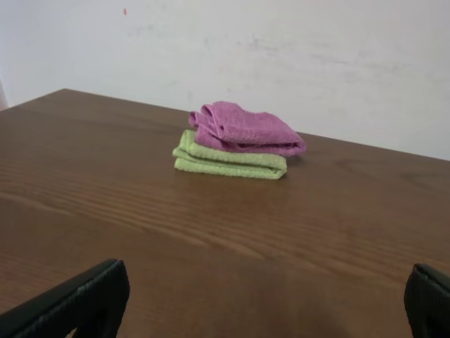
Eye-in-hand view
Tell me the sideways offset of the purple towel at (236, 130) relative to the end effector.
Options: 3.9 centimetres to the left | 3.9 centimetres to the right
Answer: 3.9 centimetres to the left
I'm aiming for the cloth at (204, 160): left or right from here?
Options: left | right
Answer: left
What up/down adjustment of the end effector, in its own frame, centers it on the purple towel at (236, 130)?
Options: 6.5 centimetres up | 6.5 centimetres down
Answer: 6.5 centimetres down
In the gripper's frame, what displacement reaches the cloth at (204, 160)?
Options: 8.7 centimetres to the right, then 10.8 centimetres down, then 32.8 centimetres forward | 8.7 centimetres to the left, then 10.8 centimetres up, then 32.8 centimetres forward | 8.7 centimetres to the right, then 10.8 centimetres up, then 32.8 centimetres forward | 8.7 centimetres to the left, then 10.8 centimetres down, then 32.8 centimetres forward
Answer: 8.7 centimetres to the left, then 10.8 centimetres down, then 32.8 centimetres forward
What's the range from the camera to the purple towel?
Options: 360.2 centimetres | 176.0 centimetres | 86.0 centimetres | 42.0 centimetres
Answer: 42.0 centimetres
